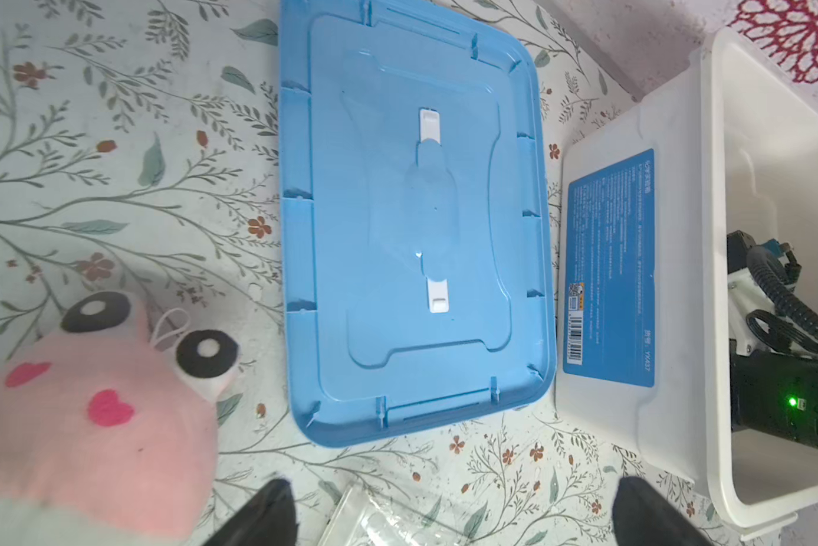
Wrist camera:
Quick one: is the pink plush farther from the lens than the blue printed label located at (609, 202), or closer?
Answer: Closer.
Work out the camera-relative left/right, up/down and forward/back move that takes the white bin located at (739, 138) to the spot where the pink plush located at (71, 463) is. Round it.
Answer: Left: 45cm, then down: 20cm, then back: 25cm.
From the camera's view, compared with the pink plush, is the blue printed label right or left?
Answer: Right.
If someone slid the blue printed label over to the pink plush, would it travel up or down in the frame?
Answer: Down.
